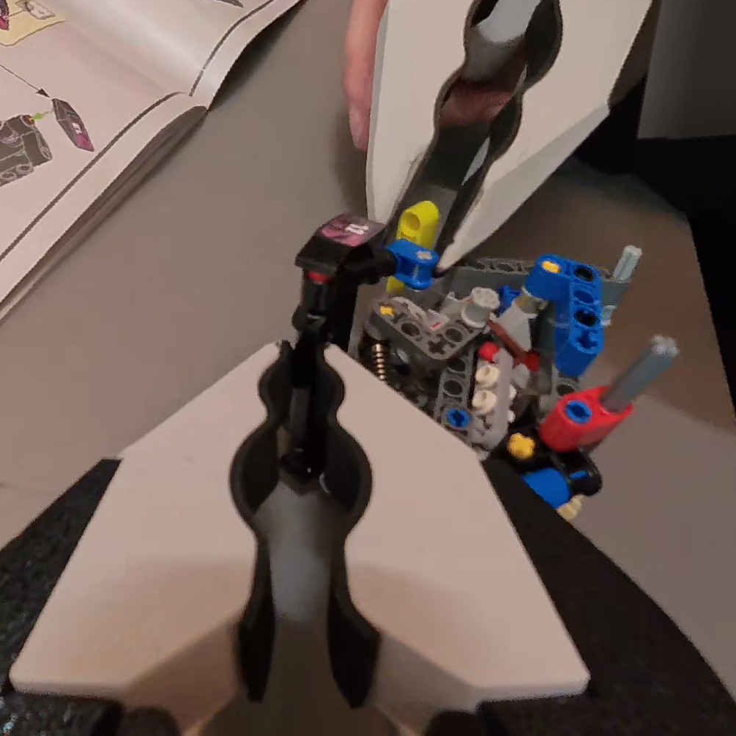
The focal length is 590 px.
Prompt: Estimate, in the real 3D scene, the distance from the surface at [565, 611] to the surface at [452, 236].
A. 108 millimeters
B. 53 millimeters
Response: A

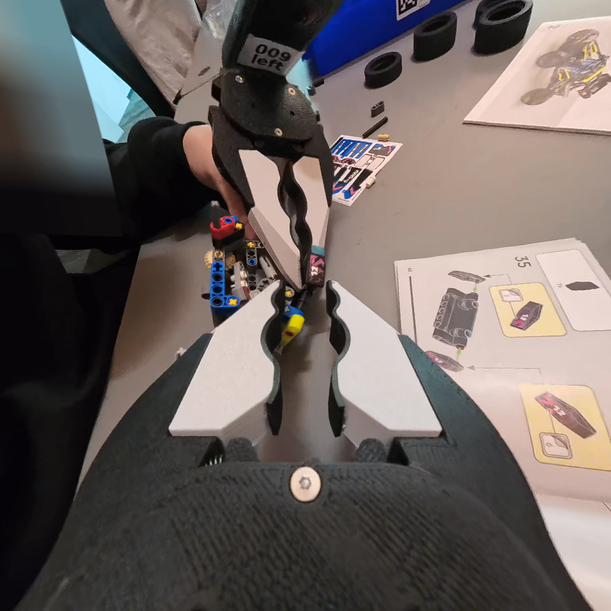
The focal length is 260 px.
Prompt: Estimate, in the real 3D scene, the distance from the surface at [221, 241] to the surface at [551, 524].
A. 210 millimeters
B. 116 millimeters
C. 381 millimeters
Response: A

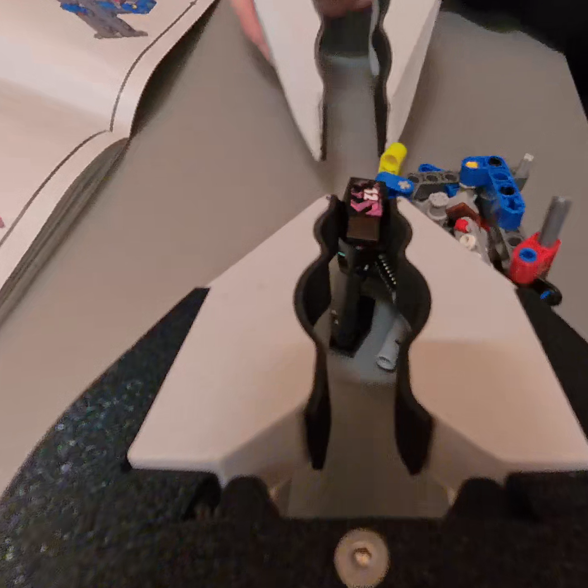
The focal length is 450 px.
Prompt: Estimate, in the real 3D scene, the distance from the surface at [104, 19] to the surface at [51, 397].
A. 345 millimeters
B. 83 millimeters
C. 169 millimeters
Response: C

